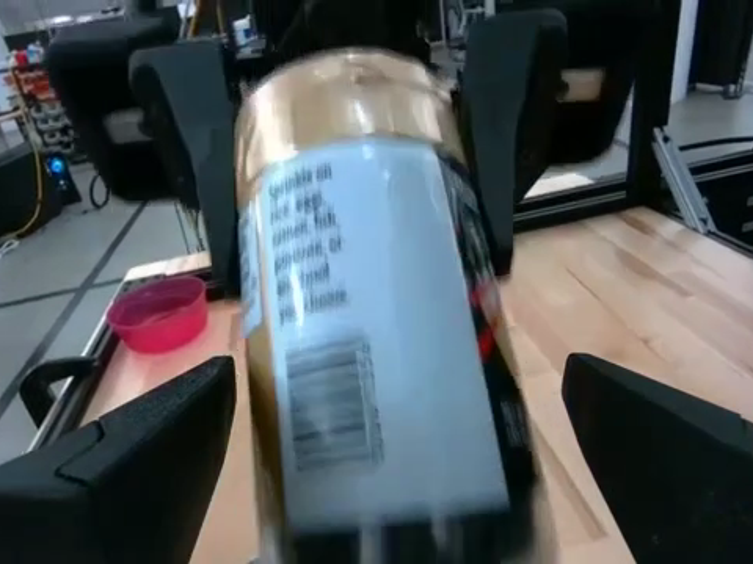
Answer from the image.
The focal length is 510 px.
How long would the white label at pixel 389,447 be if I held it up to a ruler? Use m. 0.068 metres
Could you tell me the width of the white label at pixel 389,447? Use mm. 36 millimetres
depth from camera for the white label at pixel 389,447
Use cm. 8.2 centimetres
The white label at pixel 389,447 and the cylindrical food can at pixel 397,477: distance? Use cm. 0.5 centimetres
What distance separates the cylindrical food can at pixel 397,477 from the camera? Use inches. 3.2 inches
